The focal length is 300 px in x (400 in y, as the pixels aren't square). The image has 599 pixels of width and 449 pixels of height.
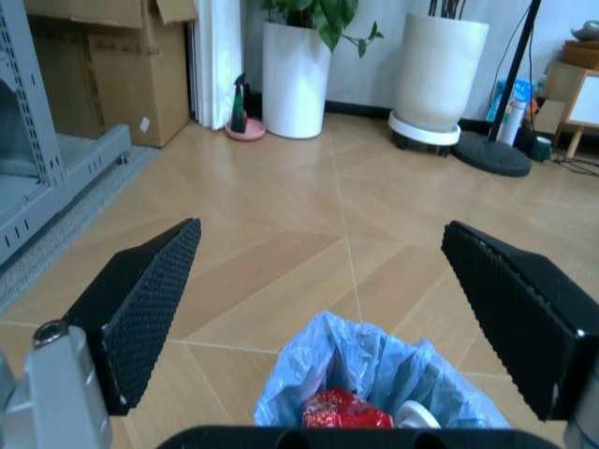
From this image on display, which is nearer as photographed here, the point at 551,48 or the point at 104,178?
the point at 104,178

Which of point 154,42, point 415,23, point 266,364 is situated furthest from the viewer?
point 415,23

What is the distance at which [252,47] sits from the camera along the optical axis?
74.54 inches

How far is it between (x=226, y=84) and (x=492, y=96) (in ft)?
5.76

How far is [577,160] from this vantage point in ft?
6.09

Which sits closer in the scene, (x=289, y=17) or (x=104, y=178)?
(x=104, y=178)

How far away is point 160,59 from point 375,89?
4.510ft

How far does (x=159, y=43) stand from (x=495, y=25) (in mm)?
1960

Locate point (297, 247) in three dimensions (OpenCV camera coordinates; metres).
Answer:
(0.000, 0.049, 0.941)

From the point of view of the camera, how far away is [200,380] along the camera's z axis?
597 millimetres

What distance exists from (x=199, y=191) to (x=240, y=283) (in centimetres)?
45.2

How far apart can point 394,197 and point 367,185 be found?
0.12 meters

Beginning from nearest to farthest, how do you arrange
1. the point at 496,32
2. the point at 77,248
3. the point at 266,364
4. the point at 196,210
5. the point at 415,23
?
the point at 266,364 < the point at 77,248 < the point at 196,210 < the point at 415,23 < the point at 496,32

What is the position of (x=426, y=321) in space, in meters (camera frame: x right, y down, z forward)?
(0.328, 0.181, 0.769)

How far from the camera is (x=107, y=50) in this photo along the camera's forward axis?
120.4 cm

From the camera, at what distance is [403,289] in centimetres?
84.9

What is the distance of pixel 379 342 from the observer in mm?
366

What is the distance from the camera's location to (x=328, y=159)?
1.50 m

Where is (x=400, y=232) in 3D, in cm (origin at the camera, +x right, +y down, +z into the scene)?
(36.1, 1.6, 106.3)

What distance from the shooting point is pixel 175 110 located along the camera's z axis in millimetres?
1476

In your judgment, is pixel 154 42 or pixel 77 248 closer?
pixel 77 248

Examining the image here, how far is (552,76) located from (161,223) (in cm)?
238.3

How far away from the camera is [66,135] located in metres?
1.35
